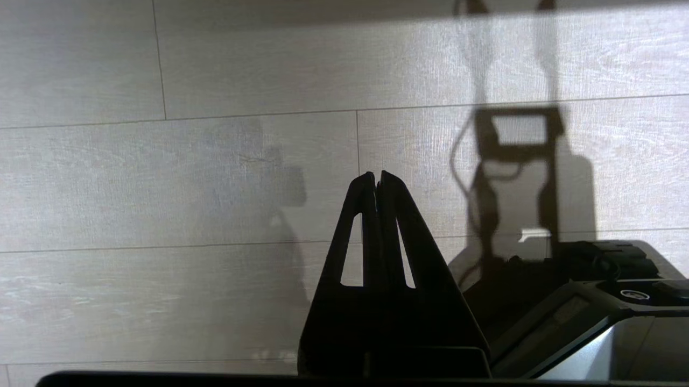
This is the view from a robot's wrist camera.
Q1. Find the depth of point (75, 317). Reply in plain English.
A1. Approximately 59.1 centimeters.

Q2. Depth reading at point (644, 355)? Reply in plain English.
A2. Approximately 29.9 centimeters.

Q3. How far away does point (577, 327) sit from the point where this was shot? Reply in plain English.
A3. 31.5 centimeters or so.

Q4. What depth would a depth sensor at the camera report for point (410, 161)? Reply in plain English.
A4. 52.6 centimeters, roughly.

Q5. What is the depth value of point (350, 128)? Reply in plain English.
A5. Its depth is about 52.2 centimeters.

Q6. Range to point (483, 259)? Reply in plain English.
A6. Roughly 54.4 centimeters from the viewpoint.

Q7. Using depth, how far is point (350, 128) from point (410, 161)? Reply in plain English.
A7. Approximately 10.2 centimeters.

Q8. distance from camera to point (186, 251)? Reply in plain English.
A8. The depth is 56.2 centimeters.

